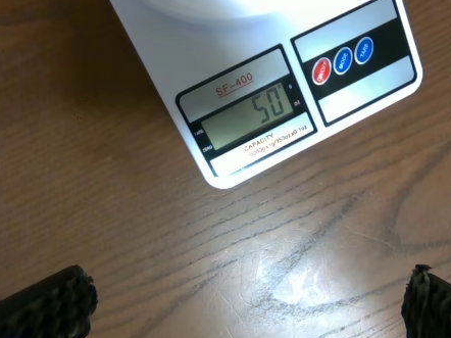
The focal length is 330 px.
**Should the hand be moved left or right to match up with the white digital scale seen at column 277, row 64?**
Going by the photo, right.

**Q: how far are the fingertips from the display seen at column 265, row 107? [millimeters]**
It measures 120 mm.

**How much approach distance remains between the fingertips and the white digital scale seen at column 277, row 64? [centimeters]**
About 12.5 cm, forward only.

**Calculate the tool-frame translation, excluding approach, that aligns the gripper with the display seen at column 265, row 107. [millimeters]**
In the gripper frame, pointing the fingers straight at the display seen at column 265, row 107 calls for a shift of 7 mm right and 22 mm up.

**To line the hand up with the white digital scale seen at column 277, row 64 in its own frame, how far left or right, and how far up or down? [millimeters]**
It's 13 mm right and 45 mm up in the gripper's frame.

